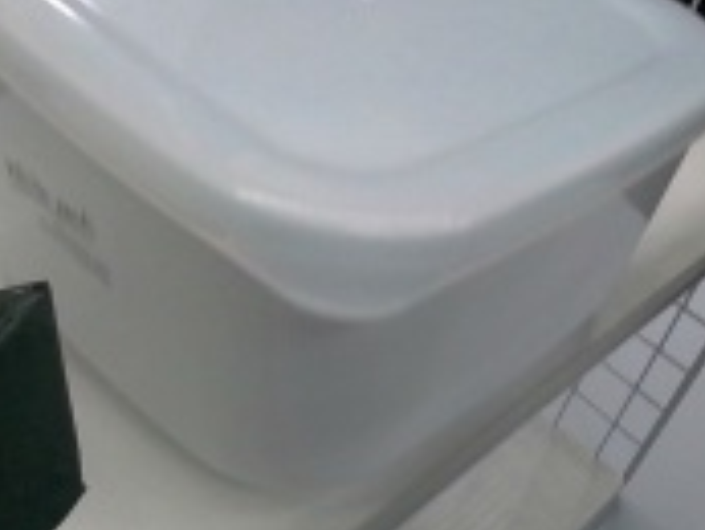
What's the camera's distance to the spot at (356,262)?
around 11.1 cm
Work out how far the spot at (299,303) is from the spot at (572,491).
around 32.6 cm
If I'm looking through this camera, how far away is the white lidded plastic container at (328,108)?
around 13.5 cm
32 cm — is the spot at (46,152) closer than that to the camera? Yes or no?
yes
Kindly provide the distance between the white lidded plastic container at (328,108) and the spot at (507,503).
around 30.0 cm
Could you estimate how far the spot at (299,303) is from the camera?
around 11.4 cm
